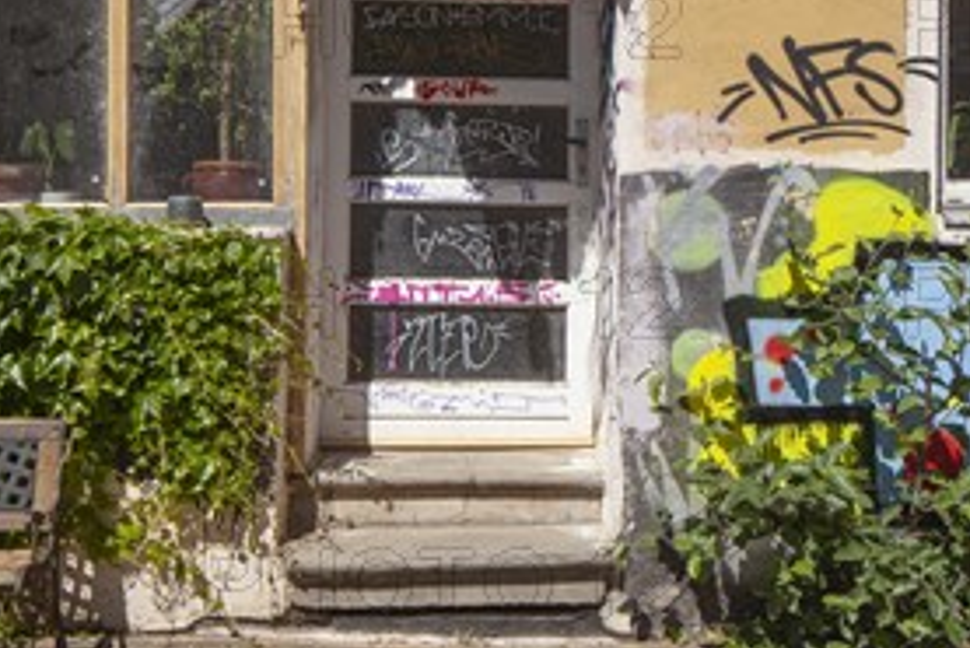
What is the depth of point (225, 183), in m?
6.227
